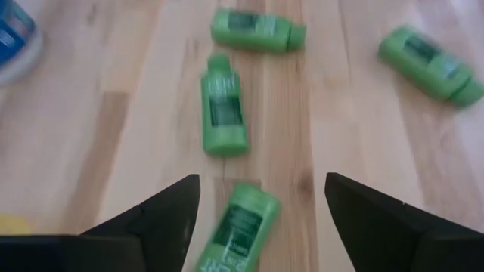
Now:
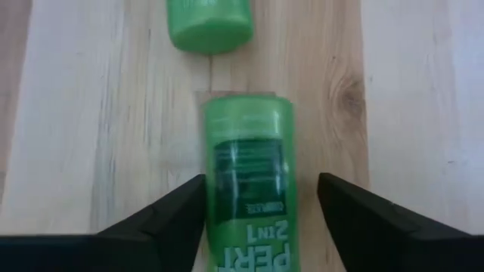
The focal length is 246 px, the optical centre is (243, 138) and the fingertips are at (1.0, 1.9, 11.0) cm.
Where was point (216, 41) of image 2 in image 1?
[228, 153]
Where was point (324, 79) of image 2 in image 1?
[289, 174]
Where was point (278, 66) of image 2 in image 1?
[263, 164]
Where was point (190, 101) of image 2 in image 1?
[211, 183]
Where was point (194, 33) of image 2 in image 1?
[217, 149]
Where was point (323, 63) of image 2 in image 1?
[289, 164]
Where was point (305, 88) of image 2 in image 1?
[278, 178]
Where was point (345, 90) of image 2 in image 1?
[302, 180]
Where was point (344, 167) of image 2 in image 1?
[301, 230]
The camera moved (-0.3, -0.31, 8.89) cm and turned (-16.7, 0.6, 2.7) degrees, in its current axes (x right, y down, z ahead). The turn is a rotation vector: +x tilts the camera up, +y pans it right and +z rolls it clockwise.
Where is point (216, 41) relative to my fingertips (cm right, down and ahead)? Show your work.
Match in image 1: (228, 153)
Lens distortion: small
Without the rotation = (228, 153) rotated by (16.7, -0.6, -2.7) degrees = (224, 81)
Shift in y = 81 - 41 = 40 px
Pixels from centre = 81 - 138 = -57 px
Depth = (focal length × move down - pixels from centre × move ahead) / shift = (246 × (-0.31) - (-57) × 8.89) / 40 = (-76.26 - (-506.73)) / 40 = 430.47 / 40 = 10.8 cm
Right of the camera = (x - centre x) × depth / focal length = (216 - 243) × 10.8 / 246 = -1.2 cm
Down from the camera = (y - centre y) × depth / focal length = (41 - 138) × 10.8 / 246 = -4.3 cm
From the fingertips = (right, down, depth) - fingertips = (-1.2, -4.3, 10.8) - (1.0, 1.9, 11.0) = (-2.2, -6.2, -0.2) cm
Between the fingers? no
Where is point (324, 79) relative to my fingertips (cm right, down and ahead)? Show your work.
Match in image 1: (289, 174)
Lens distortion: small
Without the rotation = (289, 174) rotated by (16.7, -0.6, -2.7) degrees = (286, 100)
Shift in x = 286 - 324 = -38 px
Pixels from centre = 286 - 243 = 43 px
Depth = (focal length × move right - pixels from centre × move ahead) / shift = (246 × (-0.3) - 43 × 8.89) / (-38) = (-73.8 - 382.27) / (-38) = -456.07 / (-38) = 12.0 cm
Right of the camera = (x - centre x) × depth / focal length = (324 - 243) × 12.0 / 246 = 4.0 cm
Down from the camera = (y - centre y) × depth / focal length = (79 - 138) × 12.0 / 246 = -2.9 cm
From the fingertips = (right, down, depth) - fingertips = (4.0, -2.9, 12.0) - (1.0, 1.9, 11.0) = (3.0, -4.8, 1.0) cm
Between the fingers? no
